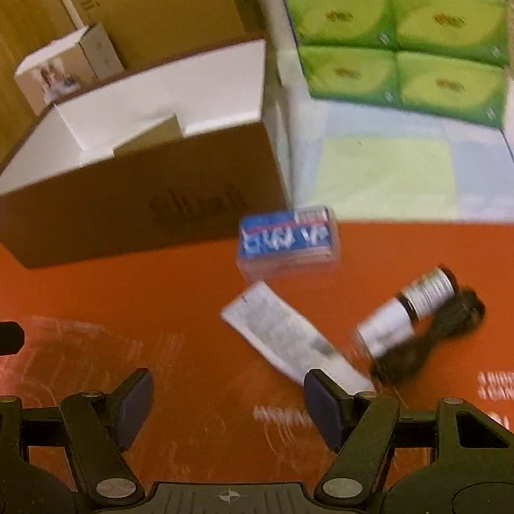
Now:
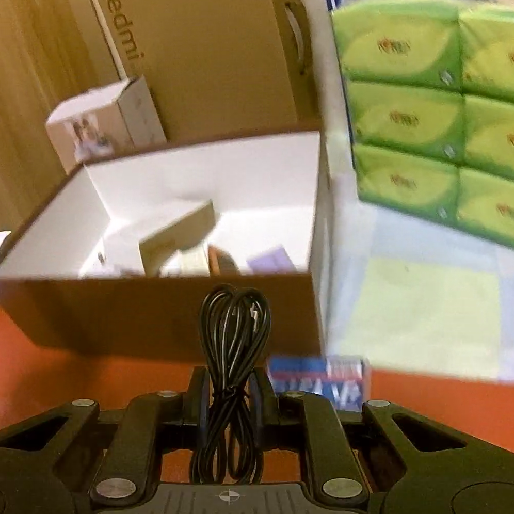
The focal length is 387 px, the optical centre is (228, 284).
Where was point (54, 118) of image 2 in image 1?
[22, 69]
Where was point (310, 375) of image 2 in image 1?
[280, 225]
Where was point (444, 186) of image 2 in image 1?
[385, 71]
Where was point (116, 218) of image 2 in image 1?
[87, 147]
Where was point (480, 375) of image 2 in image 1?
[441, 217]
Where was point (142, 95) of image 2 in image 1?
[101, 38]
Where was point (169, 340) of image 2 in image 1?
[149, 223]
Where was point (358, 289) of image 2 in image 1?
[317, 164]
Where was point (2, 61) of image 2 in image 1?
out of view
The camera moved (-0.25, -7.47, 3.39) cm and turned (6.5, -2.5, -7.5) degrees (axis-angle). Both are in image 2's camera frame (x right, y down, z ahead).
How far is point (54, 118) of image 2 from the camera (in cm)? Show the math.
Match in image 1: (22, 69)
Lens distortion: too large to triangulate
Estimated depth ≈ 50.2 cm
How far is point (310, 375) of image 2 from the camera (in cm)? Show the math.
Match in image 1: (280, 225)
Lens distortion: small
With the camera's turn undone = (280, 225) rotated by (-6.5, 2.5, 7.5) degrees = (301, 277)
Shift in y = 277 − 375 = -98 px
Pixels from centre = 277 − 284 = -7 px
Depth = (focal length × move down − pixels from centre × move ahead) ÷ shift = (387 × (-7.47) − (-7) × 3.39) ÷ (-98) = (-2890.89 − (-23.73)) ÷ (-98) = -2867.16 ÷ (-98) = 29.3 cm
